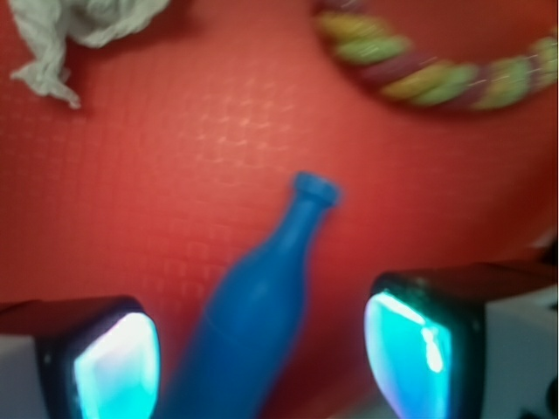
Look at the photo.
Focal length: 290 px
What is the true 3D distance from the blue bottle @ <253, 323> to point <141, 118>?
=> 94mm
Camera distance of point <141, 118>?
=> 119mm
Now determine: the blue bottle @ <253, 323> or point <393, 185>, which is farther from the camera?
=> Point <393, 185>
From where this photo was taken, how far away is point <212, 30>?
=> 119mm
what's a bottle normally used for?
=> Holding and pouring liquids, such as drinks.
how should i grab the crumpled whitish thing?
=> Pinch it lightly, since it looks thin and could tear.
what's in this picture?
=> A blue bottle-shaped object lies on a textured red surface with a multicolored twisted rope-like piece and a crumpled whitish scrap near the top, and the gripper's two glowing fingertips at the bottom.
